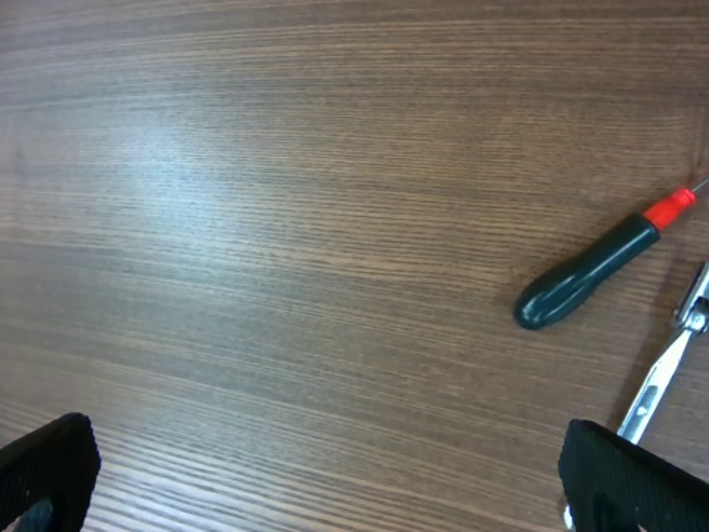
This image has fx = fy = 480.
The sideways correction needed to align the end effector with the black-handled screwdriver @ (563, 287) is 11.5cm right.
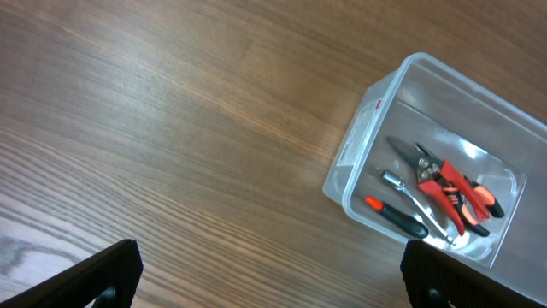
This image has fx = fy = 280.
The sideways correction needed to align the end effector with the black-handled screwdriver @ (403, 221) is 17.1cm right.
